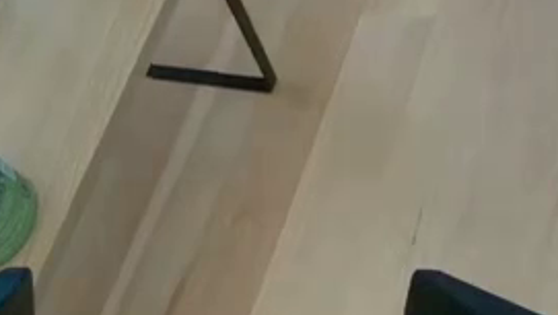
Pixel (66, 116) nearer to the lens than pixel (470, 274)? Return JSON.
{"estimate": true}
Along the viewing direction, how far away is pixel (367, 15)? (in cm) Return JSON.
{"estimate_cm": 46.9}
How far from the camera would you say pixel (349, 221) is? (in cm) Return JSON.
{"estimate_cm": 39.9}
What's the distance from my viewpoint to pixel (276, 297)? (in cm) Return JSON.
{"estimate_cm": 38.5}
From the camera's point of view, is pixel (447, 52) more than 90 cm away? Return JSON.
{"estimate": false}
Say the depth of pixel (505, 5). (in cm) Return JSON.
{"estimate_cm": 44.5}
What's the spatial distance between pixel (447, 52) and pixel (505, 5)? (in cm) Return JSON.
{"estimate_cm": 4.6}
